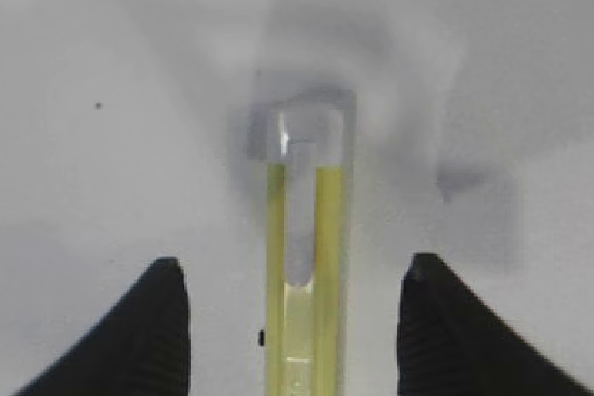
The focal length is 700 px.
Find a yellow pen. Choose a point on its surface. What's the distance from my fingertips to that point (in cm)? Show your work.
Where the fingertips would meet: pixel (288, 275), depth ≈ 12.1 cm
Yellow pen: pixel (307, 137), depth ≈ 15.0 cm
Forward = object depth - fingertip depth = 15.0 - 12.1 = 2.9 cm
Right of the fingertips ≈ 0.4 cm
Down from the fingertips ≈ -2.3 cm
Total distance = sqrt(forward^2 + right^2 + down^2) = sqrt(2.9^2 + 0.4^2 + (-2.3)^2) = 3.7 cm
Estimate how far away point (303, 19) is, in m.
0.146
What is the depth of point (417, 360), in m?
0.104
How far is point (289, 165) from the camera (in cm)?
15.1
